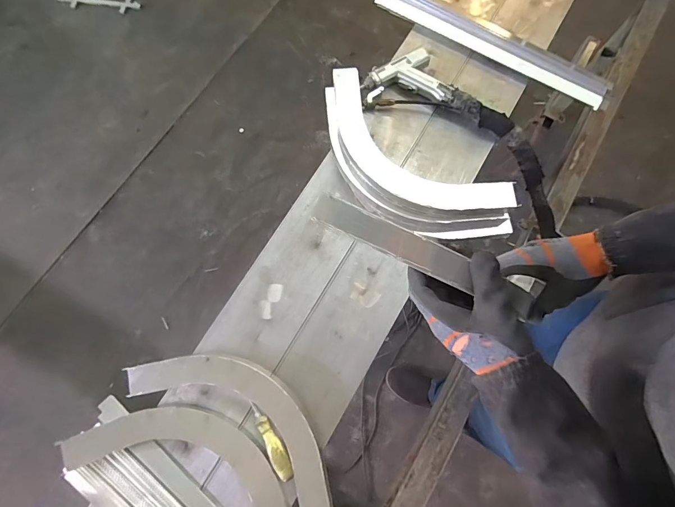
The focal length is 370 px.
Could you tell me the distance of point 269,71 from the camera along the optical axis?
1555 mm

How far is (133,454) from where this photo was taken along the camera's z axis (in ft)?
2.112

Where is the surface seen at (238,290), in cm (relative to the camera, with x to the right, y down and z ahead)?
(-19.8, 7.5, 73.5)

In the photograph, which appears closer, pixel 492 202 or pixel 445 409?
pixel 492 202

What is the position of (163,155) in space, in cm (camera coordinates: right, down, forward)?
(-70.6, -39.5, 148.7)

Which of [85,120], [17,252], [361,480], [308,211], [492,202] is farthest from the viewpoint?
[85,120]

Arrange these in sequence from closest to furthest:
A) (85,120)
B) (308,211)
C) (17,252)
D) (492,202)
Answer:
(492,202) → (308,211) → (17,252) → (85,120)

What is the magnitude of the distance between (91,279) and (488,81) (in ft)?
4.697

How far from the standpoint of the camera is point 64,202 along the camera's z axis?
1.436 metres

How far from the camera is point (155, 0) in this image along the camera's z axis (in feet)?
5.486

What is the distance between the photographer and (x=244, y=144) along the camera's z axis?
1500 millimetres

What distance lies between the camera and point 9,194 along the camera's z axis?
142.9 centimetres

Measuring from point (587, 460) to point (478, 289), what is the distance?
16.1cm

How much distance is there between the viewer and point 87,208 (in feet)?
4.687

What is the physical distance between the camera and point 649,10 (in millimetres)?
1040

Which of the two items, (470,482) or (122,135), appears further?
(122,135)

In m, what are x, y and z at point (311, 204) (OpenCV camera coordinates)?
(-0.055, -0.101, 0.766)

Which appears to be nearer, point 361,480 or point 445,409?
point 445,409

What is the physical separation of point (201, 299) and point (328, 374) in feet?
2.753

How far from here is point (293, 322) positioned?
0.713 meters

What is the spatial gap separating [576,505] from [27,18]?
2551mm

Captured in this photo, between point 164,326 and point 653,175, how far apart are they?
1.965 m

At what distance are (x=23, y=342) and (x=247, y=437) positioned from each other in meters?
1.159
